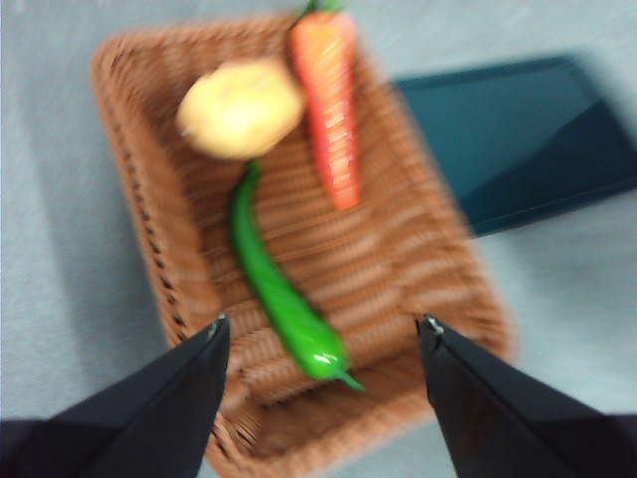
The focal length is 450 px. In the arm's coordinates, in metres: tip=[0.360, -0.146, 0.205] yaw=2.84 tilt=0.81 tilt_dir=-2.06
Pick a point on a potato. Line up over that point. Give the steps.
Potato: pixel (244, 107)
Going straight down, the gripper lands at: (272, 396)
Offset right in the image ≈ -0.032 m
Offset up in the image ≈ 0.174 m
Image right, in the arm's axes = (cos(yaw), sin(yaw)) = (cos(2.84), sin(2.84)) = (-0.955, 0.297)
Image up, in the arm's axes = (-sin(yaw), cos(yaw)) = (-0.297, -0.955)
Move = offset right × image right + offset up × image up = -0.032 × (-0.955, 0.297) + 0.174 × (-0.297, -0.955) = (-0.021, -0.176) m
Goal = tip + move = (0.360, -0.146) + (-0.021, -0.176) = (0.339, -0.322) m
Length of the move = √((-0.021)² + (-0.176)²) = 0.177 m
Lined up before moving (within 0.02 m)? 0.177 ≥ 0.02, so no
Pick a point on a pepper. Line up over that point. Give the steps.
Pepper: pixel (317, 349)
Going straight down, the gripper lands at: (272, 396)
Offset right in the image ≈ 0.022 m
Offset up in the image ≈ 0.024 m
Image right, in the arm's axes = (cos(yaw), sin(yaw)) = (cos(2.84), sin(2.84)) = (-0.955, 0.297)
Image up, in the arm's axes = (-sin(yaw), cos(yaw)) = (-0.297, -0.955)
Move = offset right × image right + offset up × image up = 0.022 × (-0.955, 0.297) + 0.024 × (-0.297, -0.955) = (-0.028, -0.016) m
Goal = tip + move = (0.360, -0.146) + (-0.028, -0.016) = (0.332, -0.162) m
Length of the move = √((-0.028)² + (-0.016)²) = 0.032 m
Lined up before moving (within 0.02 m)? 0.032 ≥ 0.02, so no
